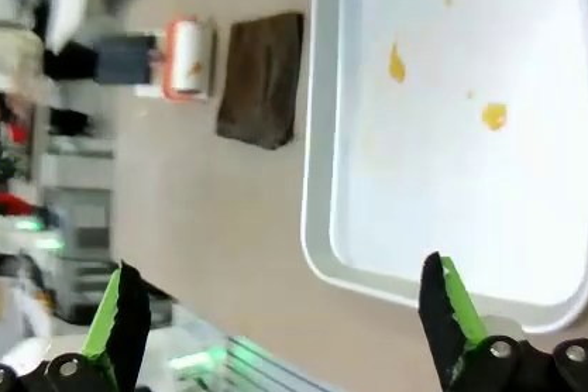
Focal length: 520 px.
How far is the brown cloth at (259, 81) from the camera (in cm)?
64.8
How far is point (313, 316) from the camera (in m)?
0.523
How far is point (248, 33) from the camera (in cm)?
67.6
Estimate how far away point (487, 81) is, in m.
0.371
